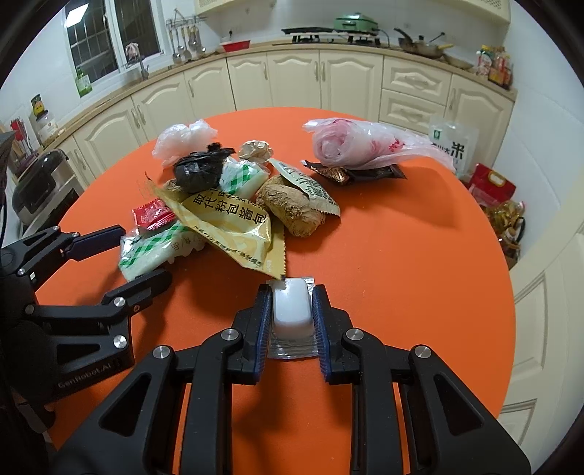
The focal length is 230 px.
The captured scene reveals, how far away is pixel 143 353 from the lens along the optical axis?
108 mm

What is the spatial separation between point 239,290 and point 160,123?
4.917ft

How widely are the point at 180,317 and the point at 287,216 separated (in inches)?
3.81

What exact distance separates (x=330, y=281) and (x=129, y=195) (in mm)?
250

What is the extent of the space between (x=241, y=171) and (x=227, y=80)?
1.80m

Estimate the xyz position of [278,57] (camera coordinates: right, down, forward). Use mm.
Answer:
(-71, -1198, 1170)

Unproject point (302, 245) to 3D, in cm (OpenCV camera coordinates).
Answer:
(0.9, 0.7, 15.3)

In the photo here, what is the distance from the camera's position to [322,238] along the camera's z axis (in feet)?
0.51

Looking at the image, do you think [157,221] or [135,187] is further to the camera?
[135,187]

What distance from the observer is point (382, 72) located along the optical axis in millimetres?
969

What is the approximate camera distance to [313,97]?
130.6cm

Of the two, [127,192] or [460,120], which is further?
[460,120]

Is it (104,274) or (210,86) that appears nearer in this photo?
(104,274)

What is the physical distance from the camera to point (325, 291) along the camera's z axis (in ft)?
0.36

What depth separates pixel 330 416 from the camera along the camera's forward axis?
3.33 inches

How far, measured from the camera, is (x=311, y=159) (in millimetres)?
225

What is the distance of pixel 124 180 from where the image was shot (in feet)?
0.82

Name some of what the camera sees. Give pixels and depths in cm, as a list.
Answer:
- brown root (292, 208): 14.5 cm
- foil-backed packet (292, 311): 10.6 cm
